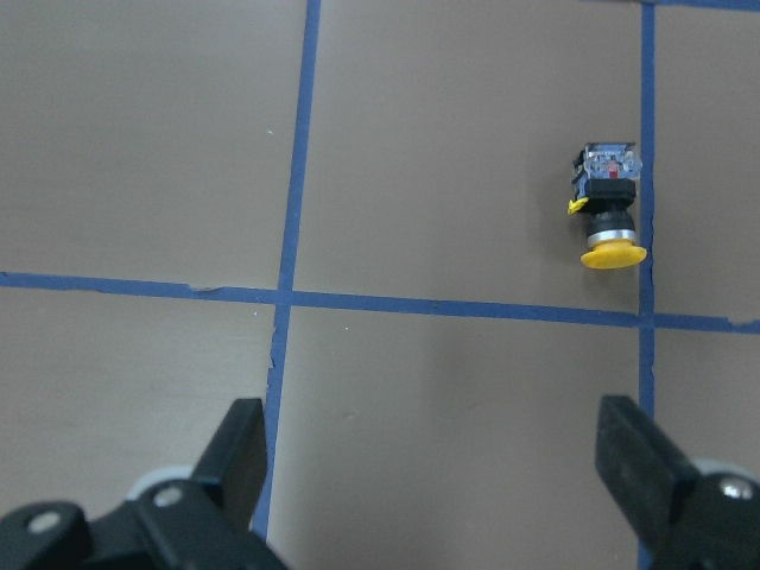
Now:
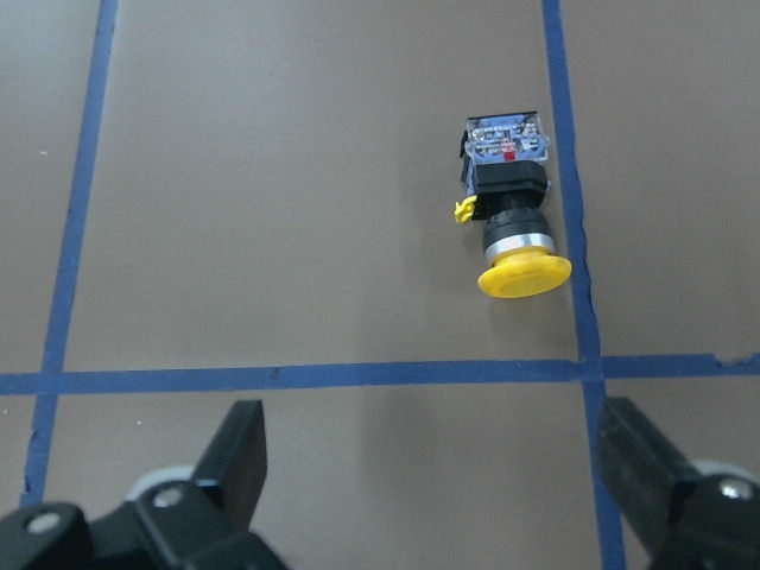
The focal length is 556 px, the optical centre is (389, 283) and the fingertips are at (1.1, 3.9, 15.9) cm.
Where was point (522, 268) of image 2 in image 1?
[616, 253]
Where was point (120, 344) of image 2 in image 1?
[331, 275]
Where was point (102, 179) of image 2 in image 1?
[314, 156]
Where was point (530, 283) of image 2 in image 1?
[617, 261]
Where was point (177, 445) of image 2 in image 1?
[373, 346]
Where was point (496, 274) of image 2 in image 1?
[597, 255]
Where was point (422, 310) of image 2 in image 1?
[537, 271]
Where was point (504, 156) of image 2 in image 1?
[610, 174]
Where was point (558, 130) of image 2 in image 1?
[643, 151]
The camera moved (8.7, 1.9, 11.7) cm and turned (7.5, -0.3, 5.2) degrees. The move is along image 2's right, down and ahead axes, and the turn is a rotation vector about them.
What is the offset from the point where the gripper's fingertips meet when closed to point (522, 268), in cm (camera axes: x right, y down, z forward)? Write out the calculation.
Same point in image 1: (616, 253)
Lens distortion: small
With the camera's turn undone = (616, 253) rotated by (-7.5, 0.3, -5.2) degrees = (619, 305)
Shift in x = 619 − 522 = 97 px
Pixels from centre = 619 − 389 = 230 px
Depth = (focal length × move right − pixels from centre × move ahead) ÷ shift = (556 × 8.7 − 230 × 11.7) ÷ 97 = (4837.2 − 2691) ÷ 97 = 2146.2 ÷ 97 = 22.1 cm
Right of the camera = (x − centre x) × depth ÷ focal length = (522 − 389) × 22.1 ÷ 556 = 5.3 cm
Down from the camera = (y − centre y) × depth ÷ focal length = (268 − 283) × 22.1 ÷ 556 = -0.6 cm
From the fingertips = (right, down, depth) − fingertips = (5.3, -0.6, 22.1) − (1.1, 3.9, 15.9) = (4.2, -4.5, 6.2) cm
Between the fingers? no
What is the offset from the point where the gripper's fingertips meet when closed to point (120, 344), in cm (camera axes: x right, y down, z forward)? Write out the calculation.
Same point in image 1: (331, 275)
Lens distortion: small
With the camera's turn undone = (331, 275) rotated by (-7.5, 0.3, -5.2) degrees = (336, 353)
Shift in x = 336 − 120 = 216 px
Pixels from centre = 336 − 389 = -53 px
Depth = (focal length × move right − pixels from centre × move ahead) ÷ shift = (556 × 8.7 − (-53) × 11.7) ÷ 216 = (4837.2 − (-620.1)) ÷ 216 = 5457.3 ÷ 216 = 25.3 cm
Right of the camera = (x − centre x) × depth ÷ focal length = (120 − 389) × 25.3 ÷ 556 = -12.2 cm
Down from the camera = (y − centre y) × depth ÷ focal length = (344 − 283) × 25.3 ÷ 556 = 2.8 cm
From the fingertips = (right, down, depth) − fingertips = (-12.2, 2.8, 25.3) − (1.1, 3.9, 15.9) = (-13.3, -1.1, 9.4) cm
Between the fingers? no
